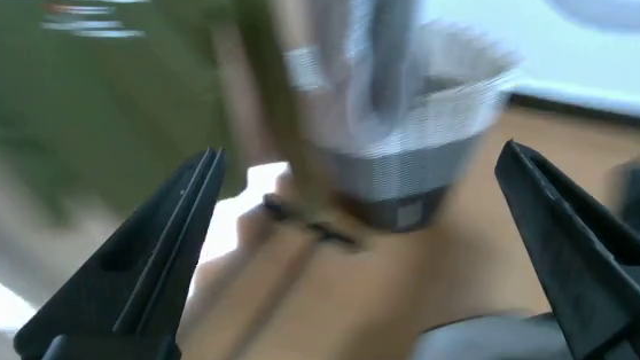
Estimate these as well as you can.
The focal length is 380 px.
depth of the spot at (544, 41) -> 119.1 cm.
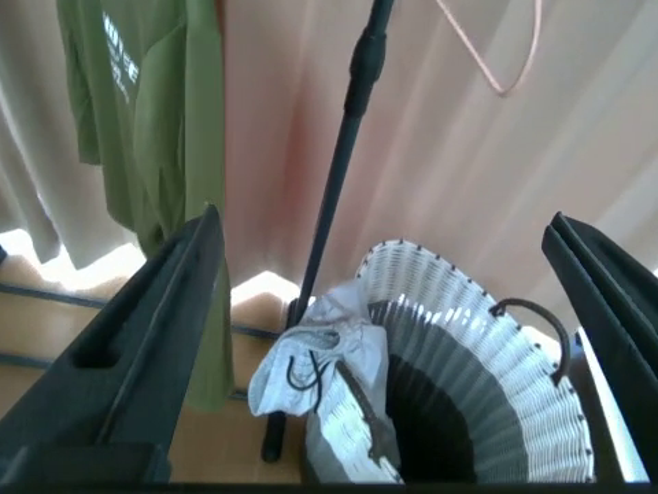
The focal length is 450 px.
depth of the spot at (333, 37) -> 64.7 cm.
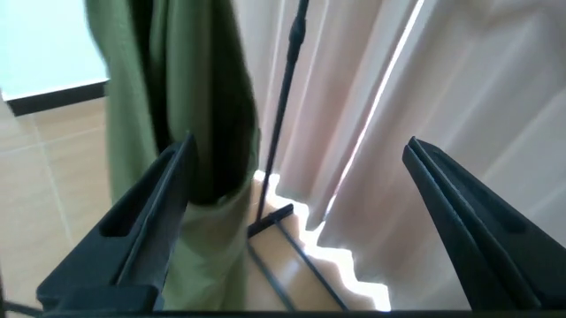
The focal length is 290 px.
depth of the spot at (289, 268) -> 101.7 cm.
